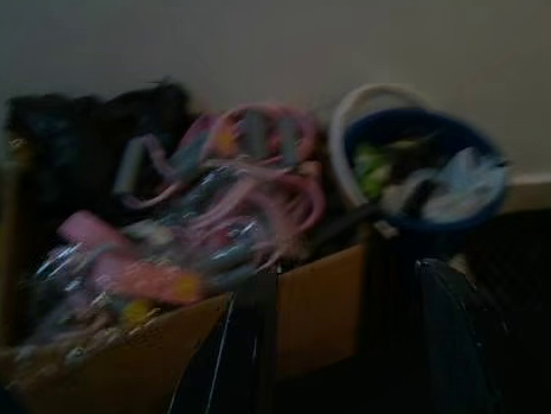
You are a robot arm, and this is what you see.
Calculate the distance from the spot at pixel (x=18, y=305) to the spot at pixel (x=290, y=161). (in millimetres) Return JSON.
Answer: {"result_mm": 435}
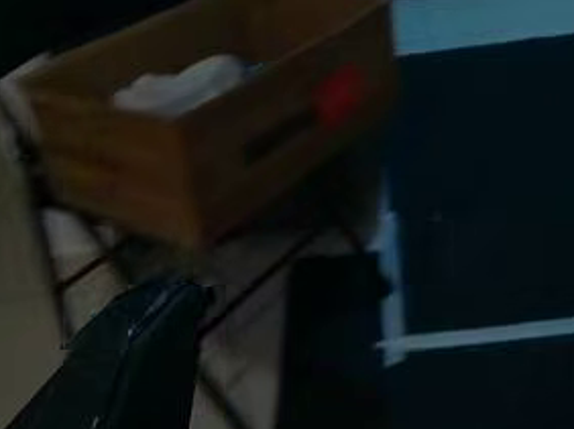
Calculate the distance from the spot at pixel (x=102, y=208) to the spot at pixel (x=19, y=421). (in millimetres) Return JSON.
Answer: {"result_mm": 1073}
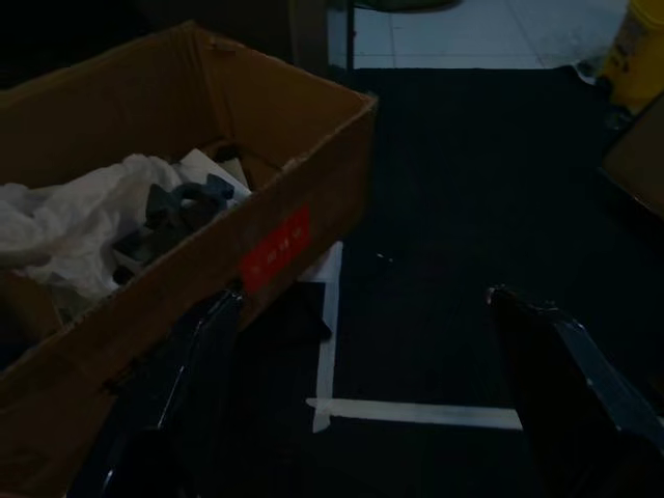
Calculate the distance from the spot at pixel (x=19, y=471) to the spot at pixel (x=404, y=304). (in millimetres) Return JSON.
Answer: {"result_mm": 733}
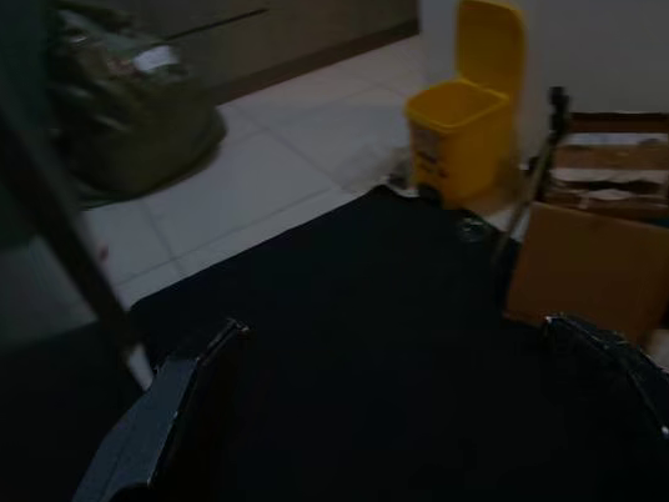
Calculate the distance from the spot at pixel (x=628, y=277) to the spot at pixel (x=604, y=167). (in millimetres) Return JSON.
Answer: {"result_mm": 191}
